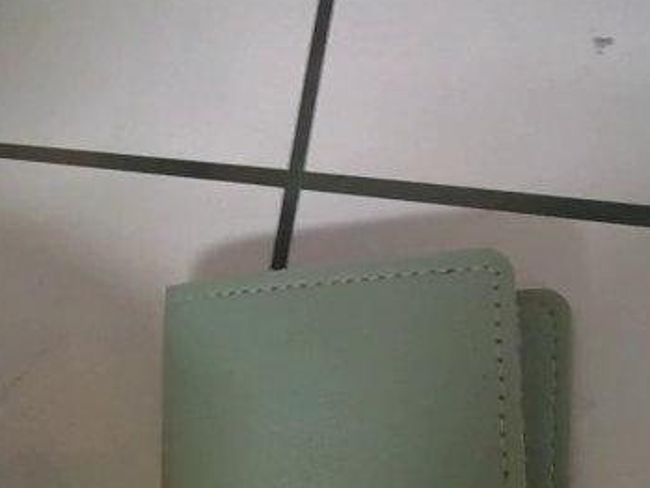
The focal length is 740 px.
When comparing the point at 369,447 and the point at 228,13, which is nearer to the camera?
the point at 369,447

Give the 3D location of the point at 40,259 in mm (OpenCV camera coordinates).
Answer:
(-69, 4, 181)

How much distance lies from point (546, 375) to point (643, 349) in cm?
1.7

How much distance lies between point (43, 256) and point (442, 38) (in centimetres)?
10.6

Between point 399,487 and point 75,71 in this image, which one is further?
point 75,71

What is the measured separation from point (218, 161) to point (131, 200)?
0.024 m

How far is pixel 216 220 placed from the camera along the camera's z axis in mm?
164

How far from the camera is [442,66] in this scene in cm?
15.0

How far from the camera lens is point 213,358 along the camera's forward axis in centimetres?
13.8

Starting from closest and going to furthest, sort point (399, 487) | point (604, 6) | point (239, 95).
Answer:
point (399, 487), point (604, 6), point (239, 95)

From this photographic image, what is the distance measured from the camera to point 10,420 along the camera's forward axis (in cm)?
17.7

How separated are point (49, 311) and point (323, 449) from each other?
0.087 metres

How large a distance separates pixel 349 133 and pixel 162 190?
1.81 inches

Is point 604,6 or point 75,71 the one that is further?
point 75,71

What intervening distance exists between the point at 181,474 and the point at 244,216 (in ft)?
0.183

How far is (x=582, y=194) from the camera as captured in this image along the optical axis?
0.443 feet

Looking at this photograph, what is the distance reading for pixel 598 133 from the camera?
0.446 ft

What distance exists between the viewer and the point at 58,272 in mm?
179

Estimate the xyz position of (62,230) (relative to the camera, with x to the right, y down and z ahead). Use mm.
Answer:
(-63, -3, 180)

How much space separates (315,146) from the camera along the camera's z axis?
0.158 m

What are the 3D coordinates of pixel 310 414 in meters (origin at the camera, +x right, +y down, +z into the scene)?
(-0.003, 0.030, 0.127)

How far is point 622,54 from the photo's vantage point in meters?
0.137

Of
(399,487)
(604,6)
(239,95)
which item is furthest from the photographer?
(239,95)
